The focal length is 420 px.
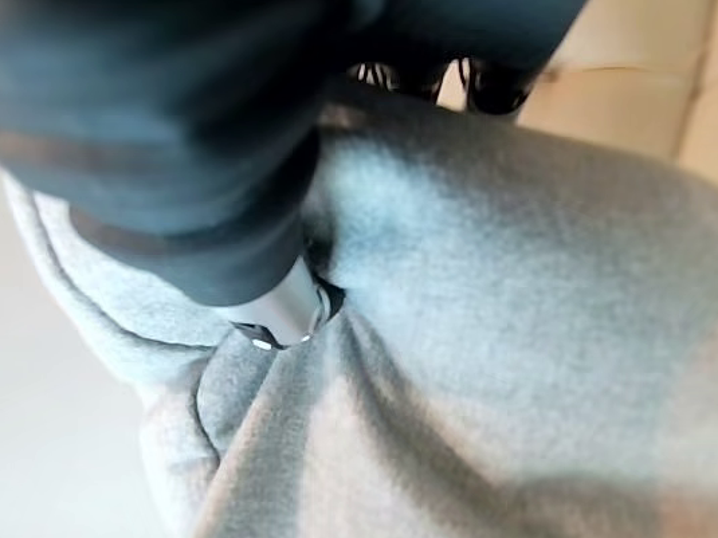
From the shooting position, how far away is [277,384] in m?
0.11

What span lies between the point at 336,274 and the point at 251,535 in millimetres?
70

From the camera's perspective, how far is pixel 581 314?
0.318ft

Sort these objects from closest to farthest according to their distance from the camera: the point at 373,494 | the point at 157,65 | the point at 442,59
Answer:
1. the point at 157,65
2. the point at 442,59
3. the point at 373,494

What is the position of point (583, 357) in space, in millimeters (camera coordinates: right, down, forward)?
(49, 20, 100)

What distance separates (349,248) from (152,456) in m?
0.08

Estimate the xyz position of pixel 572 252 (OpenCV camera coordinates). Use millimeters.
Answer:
(43, -3, 92)

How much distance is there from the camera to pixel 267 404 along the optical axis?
0.370 ft

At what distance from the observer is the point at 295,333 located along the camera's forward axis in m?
0.10

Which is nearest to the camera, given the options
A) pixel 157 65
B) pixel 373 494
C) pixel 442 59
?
pixel 157 65

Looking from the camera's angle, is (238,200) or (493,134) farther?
(493,134)

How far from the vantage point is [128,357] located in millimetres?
110

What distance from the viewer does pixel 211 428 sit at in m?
0.12

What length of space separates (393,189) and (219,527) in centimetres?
9.2

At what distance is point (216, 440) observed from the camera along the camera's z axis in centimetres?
11.7

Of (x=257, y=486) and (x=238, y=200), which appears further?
(x=257, y=486)

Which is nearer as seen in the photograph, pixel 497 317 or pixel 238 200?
pixel 238 200

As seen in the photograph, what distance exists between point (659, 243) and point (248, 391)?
4.09 inches

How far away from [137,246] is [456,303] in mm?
68

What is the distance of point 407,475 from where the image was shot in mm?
105

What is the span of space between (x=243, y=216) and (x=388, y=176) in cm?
3.6

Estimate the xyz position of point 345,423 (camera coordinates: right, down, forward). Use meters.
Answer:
(-0.003, 0.040, 0.109)

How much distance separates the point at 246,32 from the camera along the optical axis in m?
0.05
